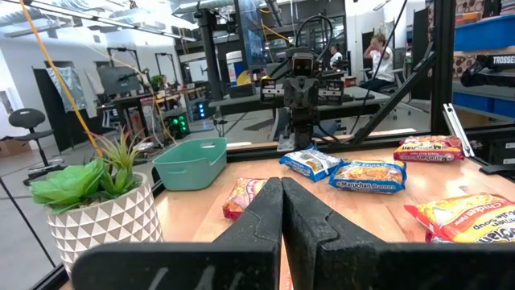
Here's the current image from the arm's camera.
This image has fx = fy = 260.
Q1. After rotating this photo by 180 degrees, is the blue-and-white plastic Maruchan noodle packet located at [374, 176] to the left or right of the potted green plant located at [95, 196]?
A1. left

Q2. Numbering the items starting from the image's right edge, which gets number 1, the potted green plant located at [95, 196] or the blue-and-white plastic Maruchan noodle packet located at [374, 176]?
A2. the blue-and-white plastic Maruchan noodle packet

